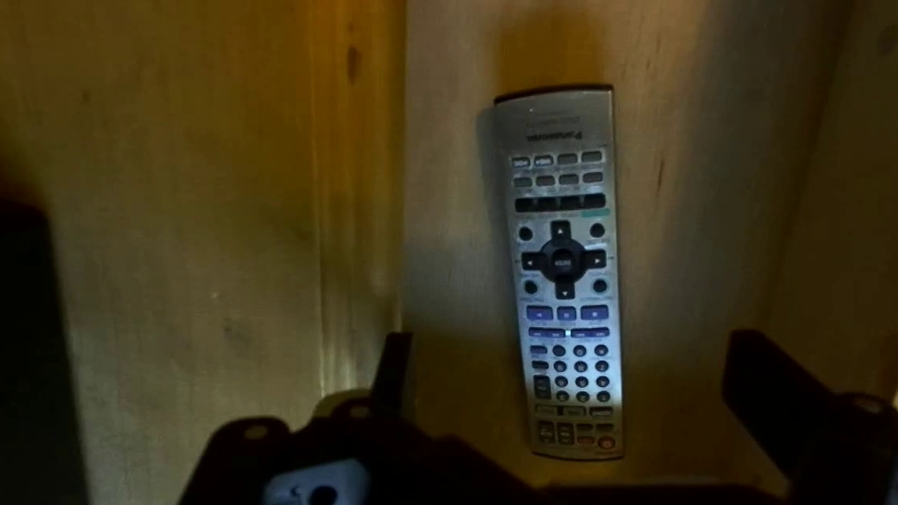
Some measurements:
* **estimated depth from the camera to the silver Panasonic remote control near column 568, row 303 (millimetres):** 276
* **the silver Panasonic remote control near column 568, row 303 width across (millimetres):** 49
